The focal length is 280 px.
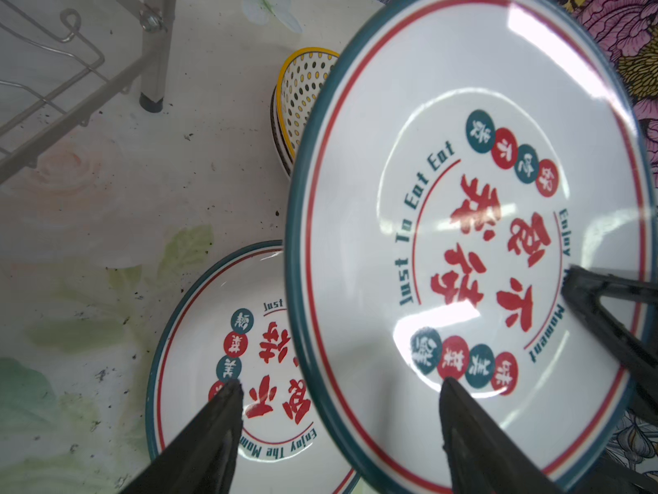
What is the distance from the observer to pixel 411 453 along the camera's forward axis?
0.104 meters

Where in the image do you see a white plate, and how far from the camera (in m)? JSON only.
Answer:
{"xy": [471, 236], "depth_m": 0.122}

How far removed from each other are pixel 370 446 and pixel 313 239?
69 mm

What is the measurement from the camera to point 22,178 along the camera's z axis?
0.597 feet

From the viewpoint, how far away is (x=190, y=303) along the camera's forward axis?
207mm

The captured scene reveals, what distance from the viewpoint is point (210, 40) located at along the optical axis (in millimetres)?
291

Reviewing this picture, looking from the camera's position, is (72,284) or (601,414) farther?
(72,284)

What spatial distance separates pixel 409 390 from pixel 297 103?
0.274 meters

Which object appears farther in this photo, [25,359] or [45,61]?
[45,61]

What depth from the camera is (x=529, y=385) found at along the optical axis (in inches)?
5.16

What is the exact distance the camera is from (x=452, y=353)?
11.8 centimetres

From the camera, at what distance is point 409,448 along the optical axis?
0.104 m

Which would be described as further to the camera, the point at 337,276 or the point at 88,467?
the point at 88,467

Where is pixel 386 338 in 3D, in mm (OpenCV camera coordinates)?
(22, 32, 105)

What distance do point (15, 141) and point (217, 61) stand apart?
178mm

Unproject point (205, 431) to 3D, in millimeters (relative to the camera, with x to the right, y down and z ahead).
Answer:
(-32, 44, 74)

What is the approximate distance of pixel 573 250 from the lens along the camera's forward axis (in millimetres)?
143

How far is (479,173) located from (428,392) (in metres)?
0.093
